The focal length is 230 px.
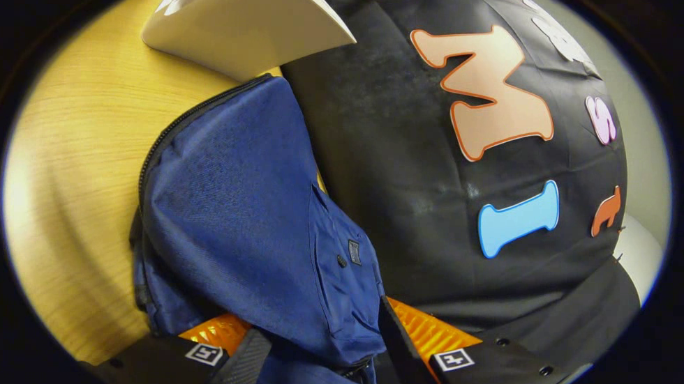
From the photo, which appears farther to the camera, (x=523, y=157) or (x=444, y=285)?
(x=444, y=285)

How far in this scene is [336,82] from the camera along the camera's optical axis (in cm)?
49.9

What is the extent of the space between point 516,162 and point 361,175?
40.8cm

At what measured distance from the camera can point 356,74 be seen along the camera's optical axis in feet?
1.581

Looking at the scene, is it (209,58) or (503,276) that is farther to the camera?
(503,276)

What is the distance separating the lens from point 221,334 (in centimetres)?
7.6

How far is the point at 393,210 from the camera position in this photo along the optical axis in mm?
530

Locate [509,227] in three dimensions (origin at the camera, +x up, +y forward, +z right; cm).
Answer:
(-10.1, 47.6, 45.4)

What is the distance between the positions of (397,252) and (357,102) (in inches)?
17.27

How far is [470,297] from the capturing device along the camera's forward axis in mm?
553

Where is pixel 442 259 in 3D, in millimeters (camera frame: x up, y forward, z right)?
(-202, 533, 270)

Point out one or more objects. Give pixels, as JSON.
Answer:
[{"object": "zipped schoolbag", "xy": [241, 226]}]

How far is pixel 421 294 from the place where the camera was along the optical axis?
573 mm

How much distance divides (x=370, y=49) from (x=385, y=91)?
0.143 meters

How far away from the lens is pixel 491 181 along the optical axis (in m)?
0.463

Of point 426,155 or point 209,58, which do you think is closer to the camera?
point 209,58

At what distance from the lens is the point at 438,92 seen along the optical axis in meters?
0.443

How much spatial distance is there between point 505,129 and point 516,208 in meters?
0.232
